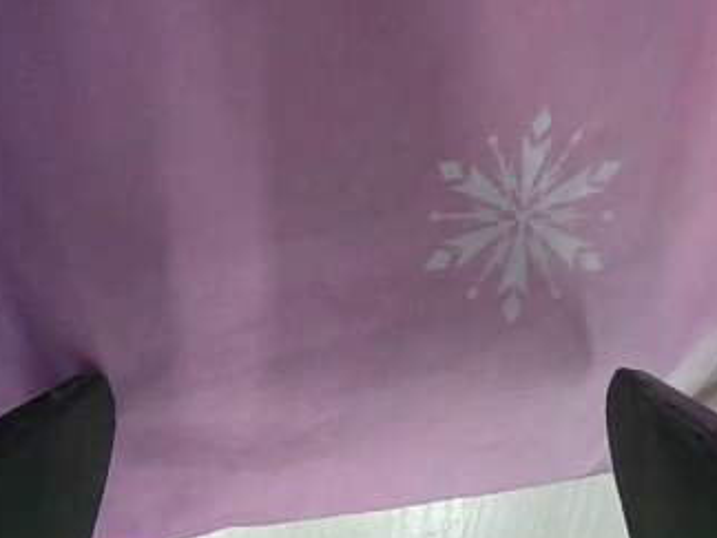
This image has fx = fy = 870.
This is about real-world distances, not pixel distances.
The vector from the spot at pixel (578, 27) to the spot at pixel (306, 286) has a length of two inches.
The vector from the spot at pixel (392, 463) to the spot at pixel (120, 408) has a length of two inches.
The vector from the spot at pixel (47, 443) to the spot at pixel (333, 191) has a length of two inches.
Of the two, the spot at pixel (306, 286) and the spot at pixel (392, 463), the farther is the spot at pixel (392, 463).
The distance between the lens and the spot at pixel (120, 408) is six inches.
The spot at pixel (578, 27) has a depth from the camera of five inches.
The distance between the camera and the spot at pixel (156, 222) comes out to five inches.
